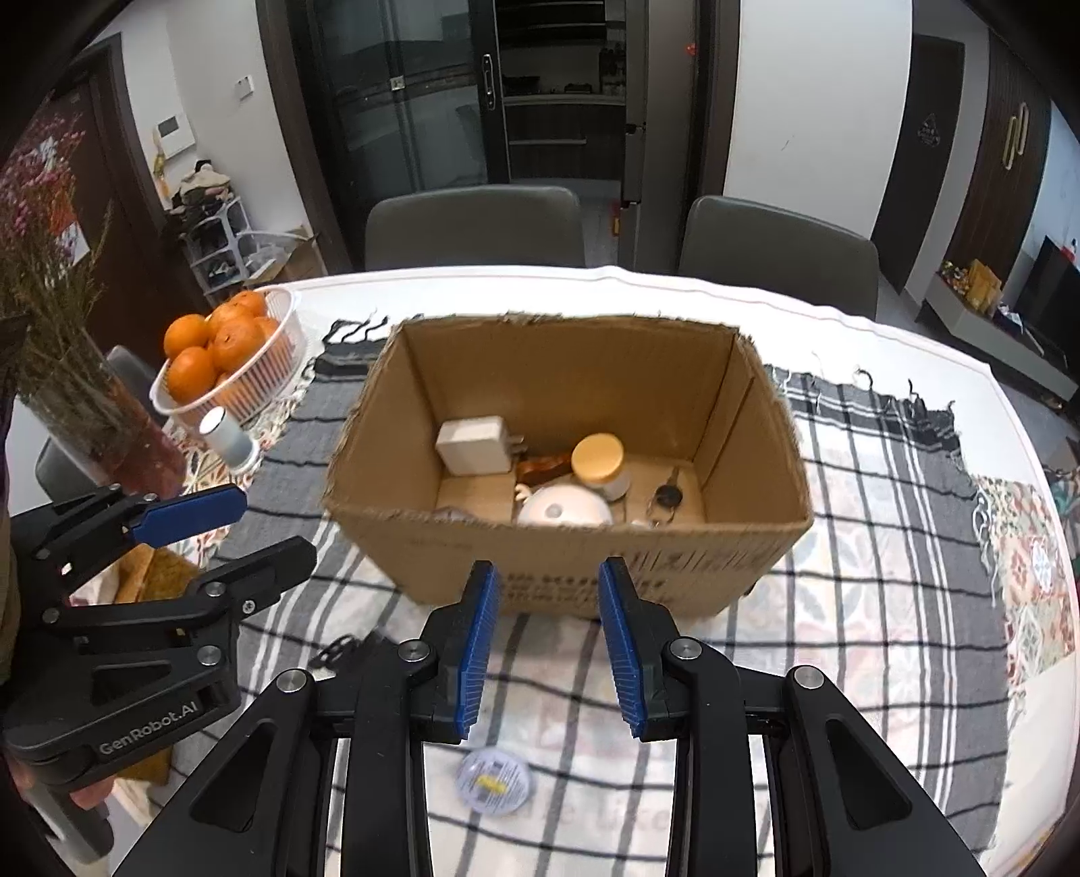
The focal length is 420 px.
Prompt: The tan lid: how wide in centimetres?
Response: About 3.9 centimetres, judging by the image.

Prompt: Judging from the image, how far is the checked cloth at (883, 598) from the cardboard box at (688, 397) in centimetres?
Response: Looks like 26.0 centimetres.

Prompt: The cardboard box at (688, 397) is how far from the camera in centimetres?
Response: Its depth is about 29.3 centimetres.

